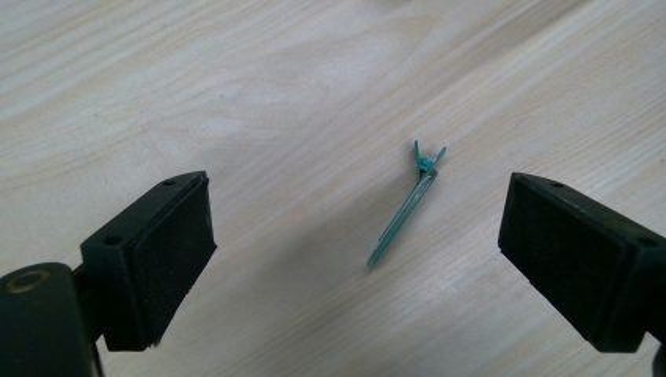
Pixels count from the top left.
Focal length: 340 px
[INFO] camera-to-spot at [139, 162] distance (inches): 5.4
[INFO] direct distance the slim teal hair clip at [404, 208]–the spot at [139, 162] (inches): 4.3
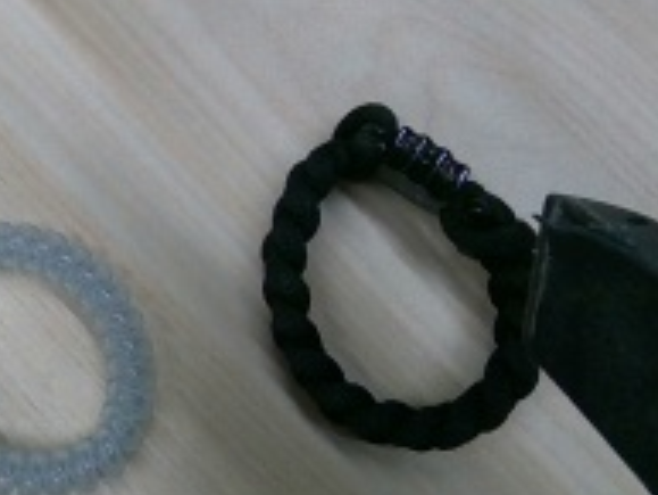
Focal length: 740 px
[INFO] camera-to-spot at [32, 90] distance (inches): 5.4
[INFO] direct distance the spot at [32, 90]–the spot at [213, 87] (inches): 1.4
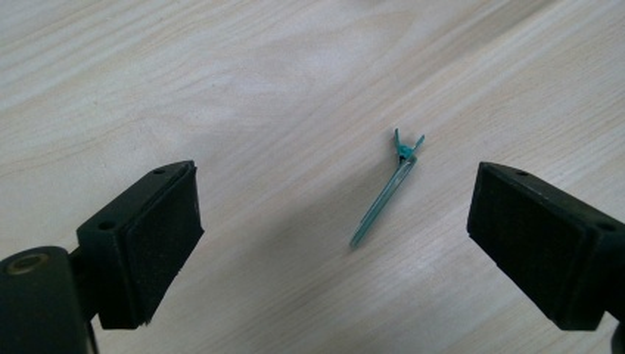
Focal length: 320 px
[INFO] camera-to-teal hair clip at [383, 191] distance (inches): 5.3
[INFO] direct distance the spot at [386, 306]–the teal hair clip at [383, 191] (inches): 1.9
